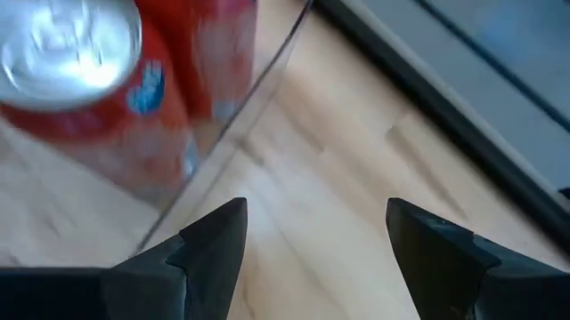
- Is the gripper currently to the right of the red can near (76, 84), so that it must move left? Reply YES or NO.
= YES
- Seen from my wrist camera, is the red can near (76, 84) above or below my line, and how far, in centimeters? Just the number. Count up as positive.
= 4.6
